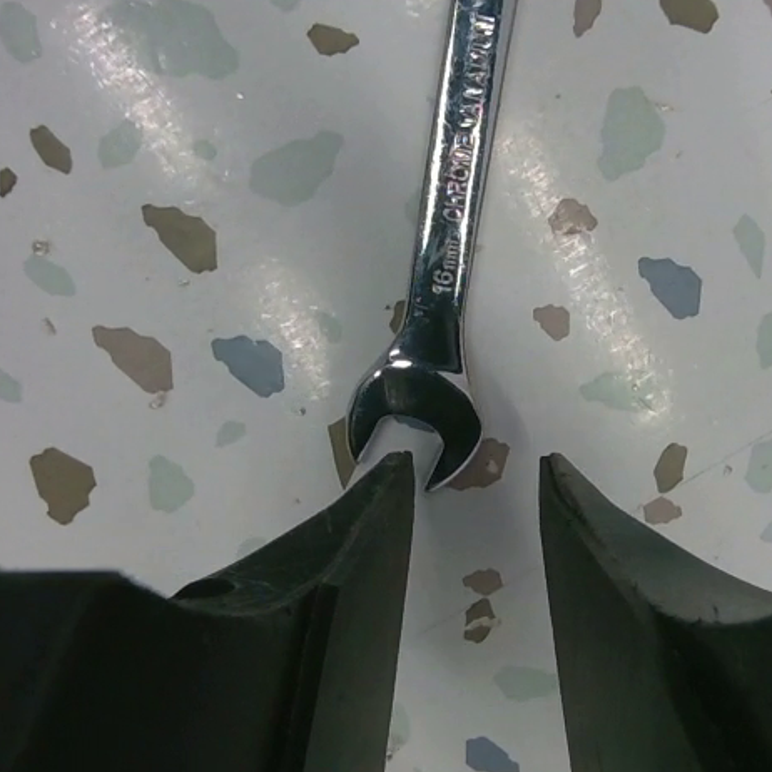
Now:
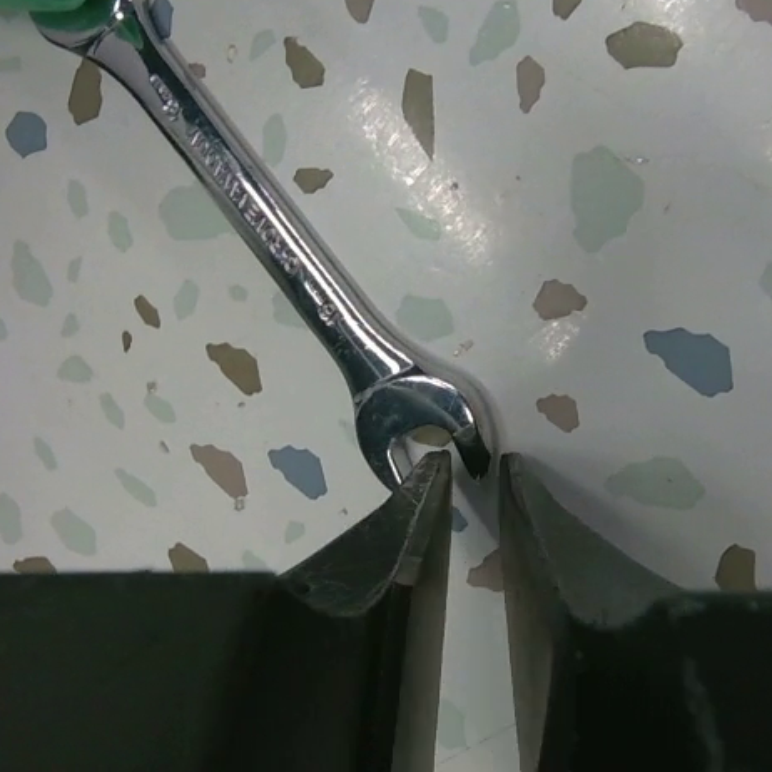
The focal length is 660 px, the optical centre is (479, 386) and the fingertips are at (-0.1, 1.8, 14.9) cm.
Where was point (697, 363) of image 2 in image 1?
[676, 290]
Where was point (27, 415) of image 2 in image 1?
out of view
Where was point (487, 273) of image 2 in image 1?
[509, 180]
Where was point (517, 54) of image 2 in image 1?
out of view
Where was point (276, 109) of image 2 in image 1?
out of view
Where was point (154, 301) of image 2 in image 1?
[66, 138]
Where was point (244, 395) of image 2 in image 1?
[190, 272]
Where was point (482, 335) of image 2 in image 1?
[495, 239]
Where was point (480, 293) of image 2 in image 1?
[500, 198]
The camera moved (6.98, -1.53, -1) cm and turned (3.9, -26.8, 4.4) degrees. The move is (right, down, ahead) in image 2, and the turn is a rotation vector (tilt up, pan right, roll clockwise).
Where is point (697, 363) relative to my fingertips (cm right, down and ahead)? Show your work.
In image 1: (676, 290)
Lens distortion: small
Corrected for the turn = (676, 290) rotated by (-3.9, 26.8, -4.4) degrees = (1088, 280)
Shift in x = 1088 − 697 = 391 px
Pixels from centre = 1088 − 479 = 609 px
Depth = (focal length × move right − pixels from centre × move ahead) / shift = (660 × 6.98 − 609 × (-1)) / 391 = (4606.8 − (-609)) / 391 = 5215.8 / 391 = 13.3 cm
Right of the camera = (x − centre x) × depth / focal length = (697 − 479) × 13.3 / 660 = 4.4 cm
Down from the camera = (y − centre y) × depth / focal length = (363 − 386) × 13.3 / 660 = -0.5 cm
Offset = (right, down, depth) − fingertips = (4.4, -0.5, 13.3) − (-0.1, 1.8, 14.9) = (4.5, -2.3, -1.6) cm
Between the fingers? no
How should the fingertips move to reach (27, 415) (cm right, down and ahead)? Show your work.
In image 1: out of view, so can't triangulate
Depth by eye ≈ 20.6 cm
Right of the camera ≈ -14.3 cm
Down from the camera ≈ 0.9 cm
Offset = (right, down, depth) − fingertips = (-14.3, 0.9, 20.6) − (-0.1, 1.8, 14.9) = (-14.2, -0.9, 5.7) cm
Between the fingers? no
